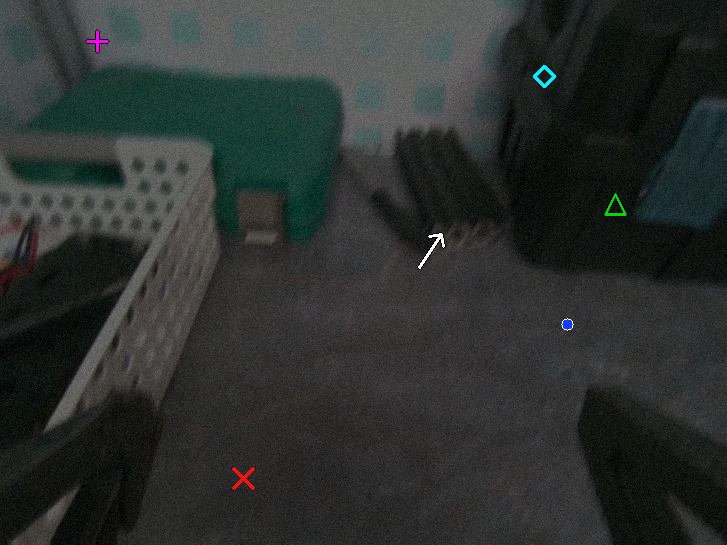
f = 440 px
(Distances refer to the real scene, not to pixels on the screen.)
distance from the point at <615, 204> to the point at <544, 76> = 3.9 inches
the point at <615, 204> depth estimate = 11.1 inches
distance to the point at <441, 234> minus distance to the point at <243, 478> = 4.8 inches
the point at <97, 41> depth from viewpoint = 17.4 inches
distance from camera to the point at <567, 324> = 11.8 inches
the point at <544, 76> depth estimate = 11.6 inches
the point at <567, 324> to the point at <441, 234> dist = 4.4 inches
